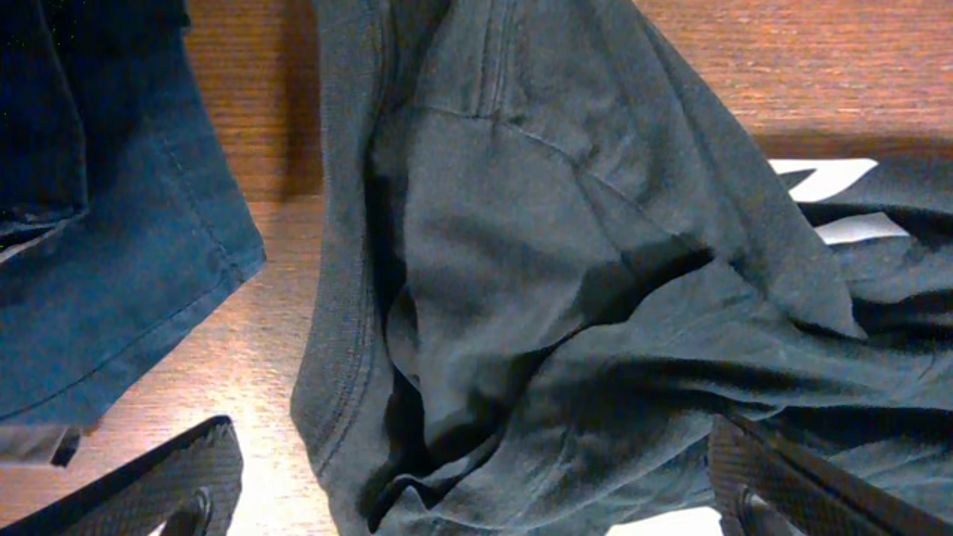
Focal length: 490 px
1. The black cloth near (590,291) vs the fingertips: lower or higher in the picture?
higher
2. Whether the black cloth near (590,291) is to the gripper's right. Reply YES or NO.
YES
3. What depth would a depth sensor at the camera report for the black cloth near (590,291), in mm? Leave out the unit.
176
